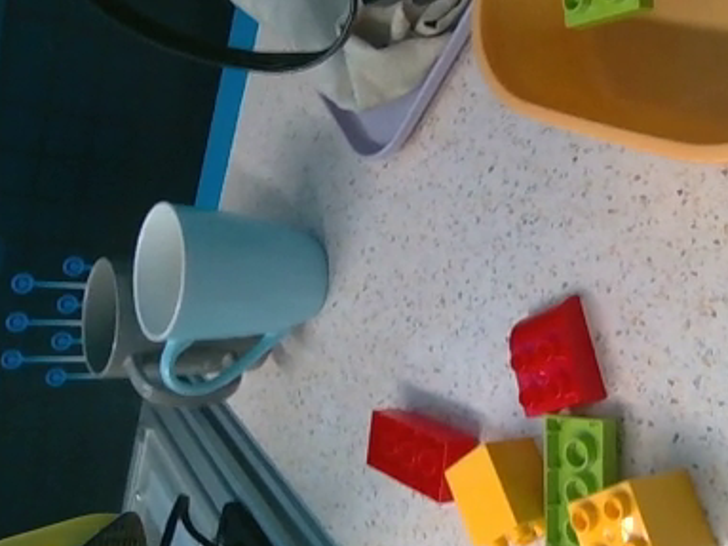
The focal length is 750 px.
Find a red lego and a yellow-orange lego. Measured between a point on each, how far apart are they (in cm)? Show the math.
Red lego: pixel (555, 366), depth ≈ 31.8 cm
Yellow-orange lego: pixel (645, 524), depth ≈ 25.9 cm
Difference across the image ≈ 5.3 cm
Depth difference = 31.8 - 25.9 = 5.9 cm
Straight-line distance = sqrt(difference across the image^2 + depth difference^2) = sqrt(5.3^2 + 5.9^2) = 7.9 cm
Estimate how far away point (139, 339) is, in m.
0.477
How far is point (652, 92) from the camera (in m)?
0.303
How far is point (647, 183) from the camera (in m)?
0.309
